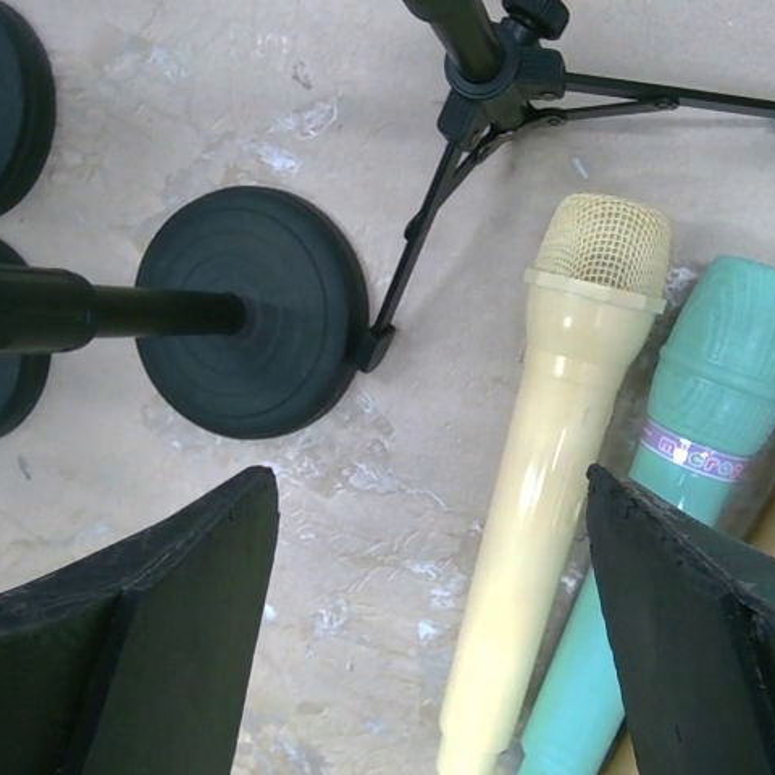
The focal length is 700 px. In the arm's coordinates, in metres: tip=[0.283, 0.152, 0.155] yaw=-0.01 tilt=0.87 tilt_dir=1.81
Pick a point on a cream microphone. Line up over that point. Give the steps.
Cream microphone: at (561, 436)
Going straight down, the gripper lands at: (514, 476)
Gap right in the image ≈ 0.017 m
Gap up in the image ≈ 0.014 m
Image right, in the arm's axes = (cos(yaw), sin(yaw)) = (cos(-0.01), sin(-0.01)) = (1.000, -0.010)
Image up, in the arm's axes = (-sin(yaw), cos(yaw)) = (0.010, 1.000)
Move = gap right × image right + gap up × image up = 0.017 × (1.000, -0.010) + 0.014 × (0.010, 1.000) = (0.017, 0.014) m
Target = tip + move = (0.283, 0.152) + (0.017, 0.014) = (0.300, 0.166) m
Length of the move = √(0.017² + 0.014²) = 0.022 m
Lined up before the move (within 0.02 m)? 0.022 ≥ 0.02, so no
